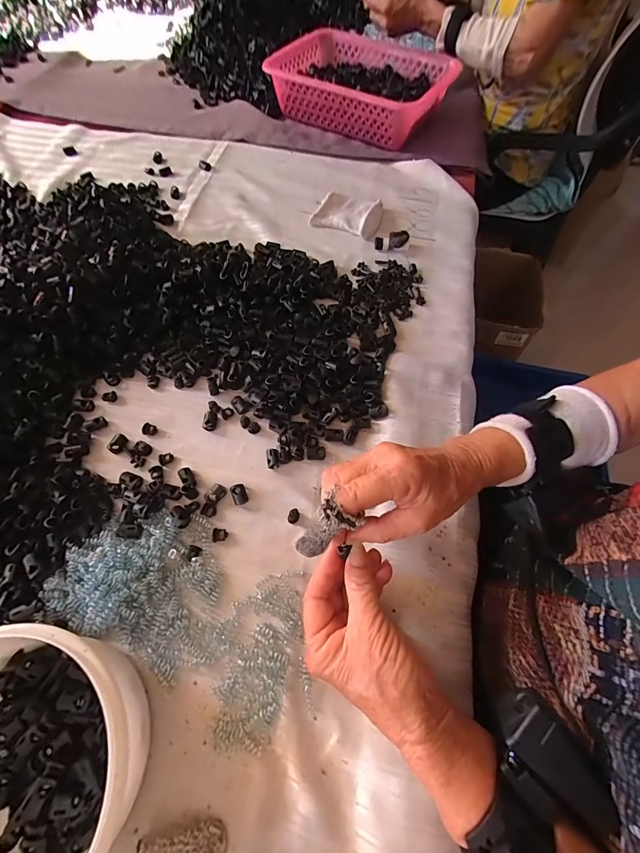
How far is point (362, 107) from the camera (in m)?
0.53
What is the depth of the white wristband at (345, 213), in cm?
51.2
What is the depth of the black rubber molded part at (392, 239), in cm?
48.5
